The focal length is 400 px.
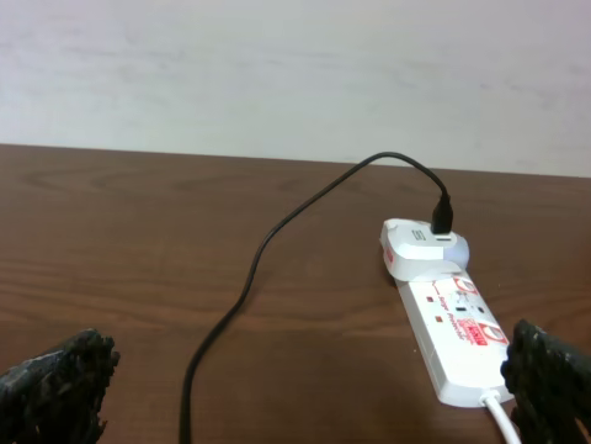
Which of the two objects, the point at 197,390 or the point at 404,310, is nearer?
the point at 197,390

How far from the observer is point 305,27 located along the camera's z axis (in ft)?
1.716

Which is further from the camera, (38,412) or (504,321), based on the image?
(504,321)

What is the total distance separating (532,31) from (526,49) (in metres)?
0.023

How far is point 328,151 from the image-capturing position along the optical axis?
61.3cm

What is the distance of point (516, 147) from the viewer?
615 millimetres

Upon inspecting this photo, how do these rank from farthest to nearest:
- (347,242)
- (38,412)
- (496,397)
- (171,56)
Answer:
1. (171,56)
2. (347,242)
3. (496,397)
4. (38,412)

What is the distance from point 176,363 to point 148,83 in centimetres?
41.5

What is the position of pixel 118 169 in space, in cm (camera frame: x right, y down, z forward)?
(-24.5, -7.3, 55.6)

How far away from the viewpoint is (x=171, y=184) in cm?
52.3

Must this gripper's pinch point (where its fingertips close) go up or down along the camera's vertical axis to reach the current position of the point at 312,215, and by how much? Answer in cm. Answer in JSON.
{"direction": "up", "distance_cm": 4.2}

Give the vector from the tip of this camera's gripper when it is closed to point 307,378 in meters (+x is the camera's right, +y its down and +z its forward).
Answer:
(0.008, 0.075, 0.186)

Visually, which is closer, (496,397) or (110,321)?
(496,397)

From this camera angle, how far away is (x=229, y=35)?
0.526m

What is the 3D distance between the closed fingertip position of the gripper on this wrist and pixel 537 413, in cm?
5.3

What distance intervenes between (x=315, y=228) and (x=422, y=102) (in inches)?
10.87

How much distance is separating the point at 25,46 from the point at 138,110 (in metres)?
0.158

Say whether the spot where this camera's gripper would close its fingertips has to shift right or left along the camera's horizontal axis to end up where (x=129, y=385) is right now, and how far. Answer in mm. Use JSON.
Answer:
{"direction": "left", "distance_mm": 113}

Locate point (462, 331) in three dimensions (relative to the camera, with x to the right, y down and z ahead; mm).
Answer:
(124, 81, 295)

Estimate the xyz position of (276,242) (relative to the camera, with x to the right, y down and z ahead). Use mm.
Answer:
(-20, 21, 423)

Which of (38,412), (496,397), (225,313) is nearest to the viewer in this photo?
(38,412)

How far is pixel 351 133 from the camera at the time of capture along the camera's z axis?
599 millimetres

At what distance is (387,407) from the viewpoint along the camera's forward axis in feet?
0.866

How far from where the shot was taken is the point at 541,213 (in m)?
0.521

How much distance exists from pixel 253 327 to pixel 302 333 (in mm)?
40

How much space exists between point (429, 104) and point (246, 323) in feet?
1.406

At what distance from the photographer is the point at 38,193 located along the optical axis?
0.491 meters
